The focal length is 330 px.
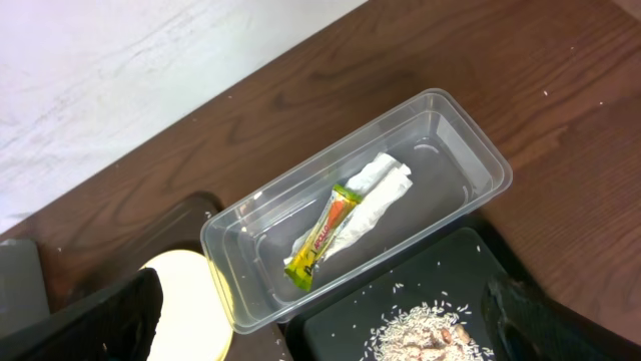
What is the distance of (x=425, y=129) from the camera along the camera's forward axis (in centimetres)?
42.2

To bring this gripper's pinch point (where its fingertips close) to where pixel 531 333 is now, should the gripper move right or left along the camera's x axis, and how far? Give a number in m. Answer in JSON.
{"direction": "right", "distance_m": 0.050}

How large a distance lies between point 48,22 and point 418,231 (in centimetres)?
48.9

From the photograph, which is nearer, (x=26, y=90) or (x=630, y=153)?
(x=630, y=153)

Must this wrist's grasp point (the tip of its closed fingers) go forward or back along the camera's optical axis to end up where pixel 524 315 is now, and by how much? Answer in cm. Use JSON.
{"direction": "back", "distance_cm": 1.8}

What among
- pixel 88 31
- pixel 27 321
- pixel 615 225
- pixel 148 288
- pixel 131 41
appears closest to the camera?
pixel 148 288

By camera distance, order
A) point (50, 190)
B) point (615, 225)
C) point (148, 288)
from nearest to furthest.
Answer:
point (148, 288) < point (615, 225) < point (50, 190)

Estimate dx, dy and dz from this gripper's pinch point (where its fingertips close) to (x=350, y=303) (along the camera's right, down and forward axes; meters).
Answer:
(0.041, 0.121, 0.311)

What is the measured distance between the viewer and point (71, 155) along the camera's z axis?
526mm

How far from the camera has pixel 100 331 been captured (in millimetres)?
71

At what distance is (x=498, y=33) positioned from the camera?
461 mm

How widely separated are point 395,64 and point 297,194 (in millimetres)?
246

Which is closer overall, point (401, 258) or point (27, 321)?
point (401, 258)

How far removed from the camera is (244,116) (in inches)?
21.01

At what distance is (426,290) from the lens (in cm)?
38.7

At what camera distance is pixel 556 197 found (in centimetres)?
38.0

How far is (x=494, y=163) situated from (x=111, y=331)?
33.4cm

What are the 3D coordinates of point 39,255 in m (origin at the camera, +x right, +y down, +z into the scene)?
(-0.487, 0.134, 0.563)

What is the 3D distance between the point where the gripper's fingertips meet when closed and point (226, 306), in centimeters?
27.1

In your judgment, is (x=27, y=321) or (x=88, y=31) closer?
(x=88, y=31)

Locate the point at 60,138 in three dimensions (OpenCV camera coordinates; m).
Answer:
(-0.391, -0.061, 0.489)

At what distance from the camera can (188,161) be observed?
53.6 cm

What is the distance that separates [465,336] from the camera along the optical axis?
1.184 ft

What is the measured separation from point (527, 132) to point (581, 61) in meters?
0.121

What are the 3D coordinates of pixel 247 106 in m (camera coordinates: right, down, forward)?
(-0.115, -0.119, 0.537)

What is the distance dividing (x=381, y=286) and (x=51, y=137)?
1.705 feet

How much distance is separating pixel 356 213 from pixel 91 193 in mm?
480
